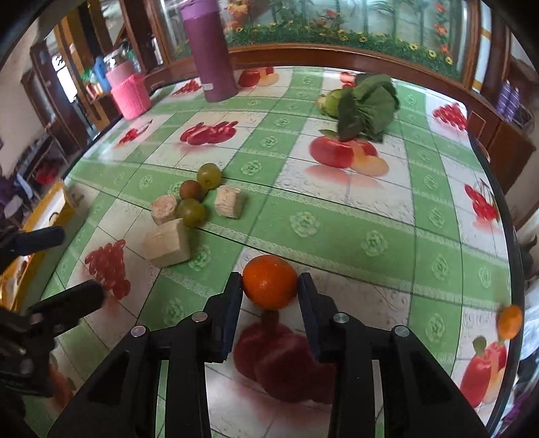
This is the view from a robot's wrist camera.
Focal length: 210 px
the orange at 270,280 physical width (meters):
0.032
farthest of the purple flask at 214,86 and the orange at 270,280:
purple flask
